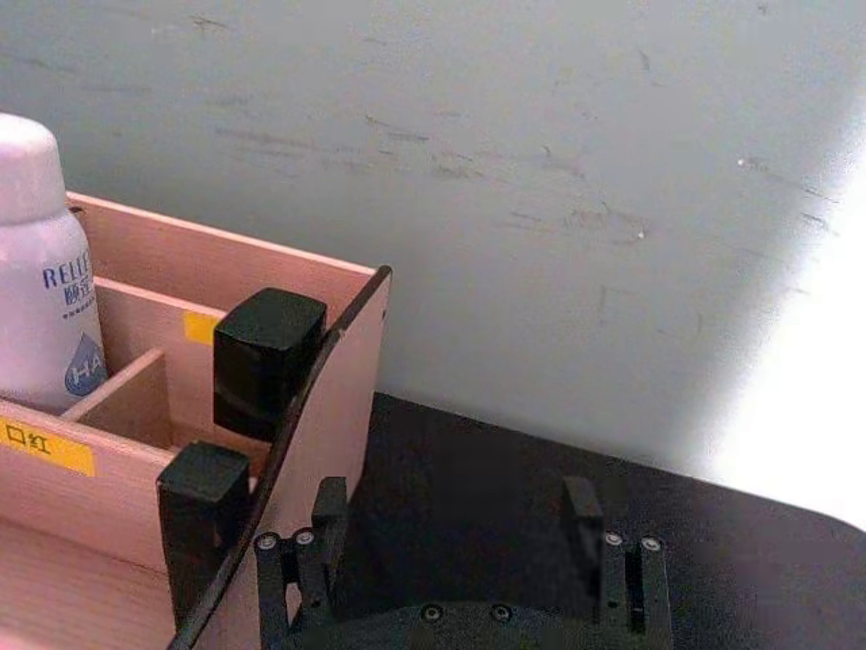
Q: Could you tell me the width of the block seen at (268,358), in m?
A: 0.033 metres
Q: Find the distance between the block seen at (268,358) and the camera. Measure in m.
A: 0.170 metres
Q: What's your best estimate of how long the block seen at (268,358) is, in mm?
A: 53 millimetres
